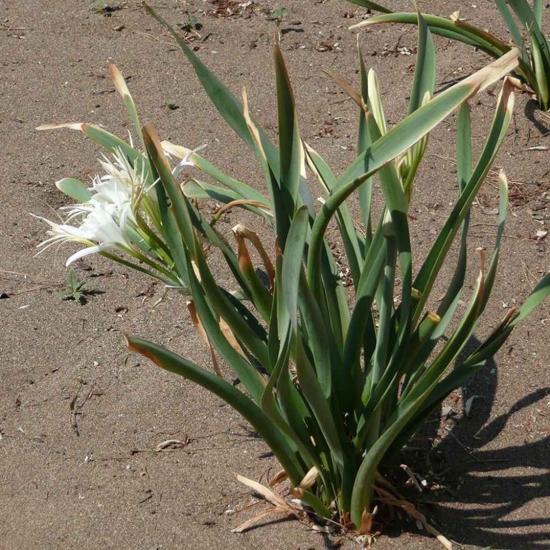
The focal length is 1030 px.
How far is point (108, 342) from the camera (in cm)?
150.8
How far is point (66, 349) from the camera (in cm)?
150.8
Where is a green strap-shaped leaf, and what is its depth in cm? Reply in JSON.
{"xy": [464, 200], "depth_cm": 99.7}
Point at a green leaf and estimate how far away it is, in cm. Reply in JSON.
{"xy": [226, 396], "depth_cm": 100.0}
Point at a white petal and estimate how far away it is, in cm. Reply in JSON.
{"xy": [84, 253], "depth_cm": 100.8}
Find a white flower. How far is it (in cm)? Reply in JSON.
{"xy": [92, 230], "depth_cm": 101.0}
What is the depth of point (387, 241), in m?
1.023
